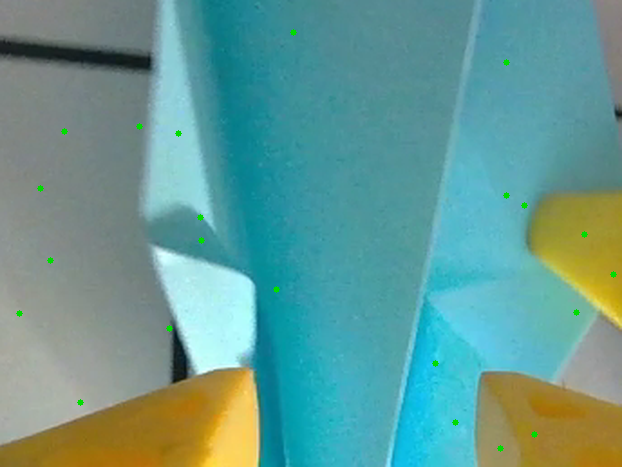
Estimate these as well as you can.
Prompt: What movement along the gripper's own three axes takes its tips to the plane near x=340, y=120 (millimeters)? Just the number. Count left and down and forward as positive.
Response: [+4, -18, +50]

